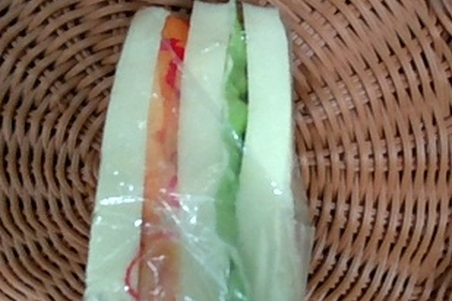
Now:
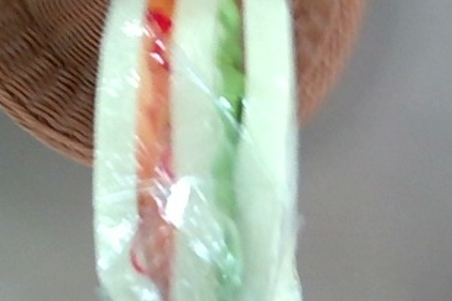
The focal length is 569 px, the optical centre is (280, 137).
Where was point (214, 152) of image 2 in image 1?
moved
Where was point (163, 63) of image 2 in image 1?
moved
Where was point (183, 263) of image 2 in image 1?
moved
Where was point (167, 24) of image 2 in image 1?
moved
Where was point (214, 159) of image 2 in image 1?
moved
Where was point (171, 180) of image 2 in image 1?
moved
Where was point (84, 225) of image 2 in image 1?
out of view
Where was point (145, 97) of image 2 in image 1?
moved
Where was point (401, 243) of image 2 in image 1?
out of view
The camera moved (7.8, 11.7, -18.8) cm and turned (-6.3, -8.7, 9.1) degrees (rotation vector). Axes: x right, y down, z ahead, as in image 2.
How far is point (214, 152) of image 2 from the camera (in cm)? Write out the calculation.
Match in image 1: it moved, so can't triangulate
Depth by eye ≈ 13.1 cm
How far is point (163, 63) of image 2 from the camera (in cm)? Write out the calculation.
Match in image 1: it moved, so can't triangulate
Depth by eye ≈ 13.7 cm
